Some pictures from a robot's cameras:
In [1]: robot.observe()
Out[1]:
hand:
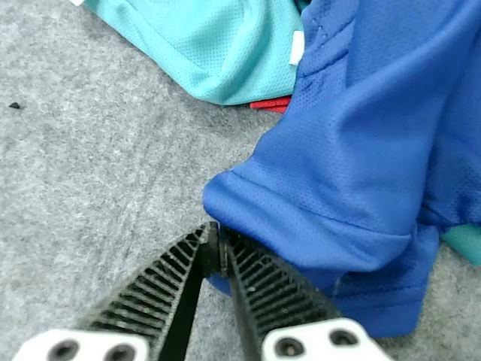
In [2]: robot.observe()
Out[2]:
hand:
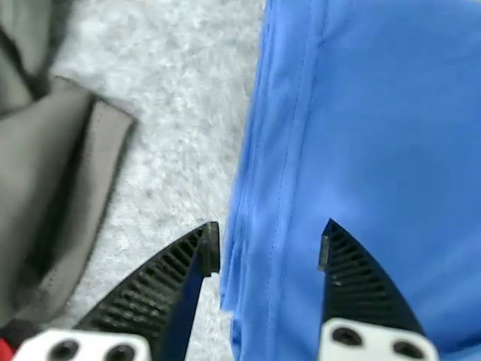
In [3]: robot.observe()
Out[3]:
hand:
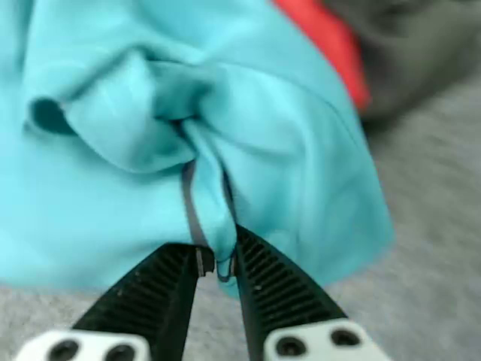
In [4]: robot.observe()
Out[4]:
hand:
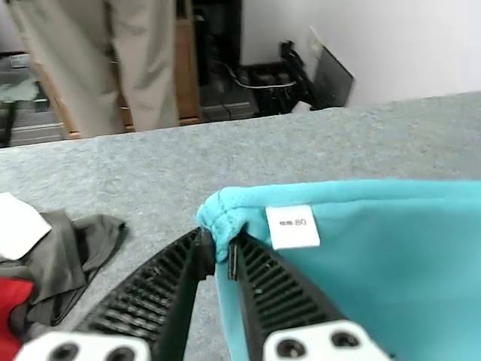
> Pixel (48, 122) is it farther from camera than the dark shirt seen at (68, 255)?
yes
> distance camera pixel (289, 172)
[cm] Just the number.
53.5
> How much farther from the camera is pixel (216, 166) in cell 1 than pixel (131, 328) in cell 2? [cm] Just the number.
7.4
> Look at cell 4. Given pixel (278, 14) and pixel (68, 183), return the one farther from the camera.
pixel (278, 14)
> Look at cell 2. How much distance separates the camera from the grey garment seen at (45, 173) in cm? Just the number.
13.1
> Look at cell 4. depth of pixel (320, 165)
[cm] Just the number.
54.1
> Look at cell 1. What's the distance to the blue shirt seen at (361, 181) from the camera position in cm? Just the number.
9.9
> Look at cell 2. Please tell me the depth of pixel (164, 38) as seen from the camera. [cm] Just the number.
12.7
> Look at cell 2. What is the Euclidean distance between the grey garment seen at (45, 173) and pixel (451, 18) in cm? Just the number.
15.9
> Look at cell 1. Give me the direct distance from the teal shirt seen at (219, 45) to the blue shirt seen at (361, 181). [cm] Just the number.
8.9
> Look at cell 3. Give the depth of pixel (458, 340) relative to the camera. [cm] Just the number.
21.3
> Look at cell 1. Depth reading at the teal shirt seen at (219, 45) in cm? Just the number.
15.1
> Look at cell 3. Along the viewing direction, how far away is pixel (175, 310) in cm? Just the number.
8.9
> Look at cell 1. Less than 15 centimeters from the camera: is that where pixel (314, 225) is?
yes
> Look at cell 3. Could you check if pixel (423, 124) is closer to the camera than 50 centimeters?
yes
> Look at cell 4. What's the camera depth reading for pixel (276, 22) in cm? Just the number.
153.2
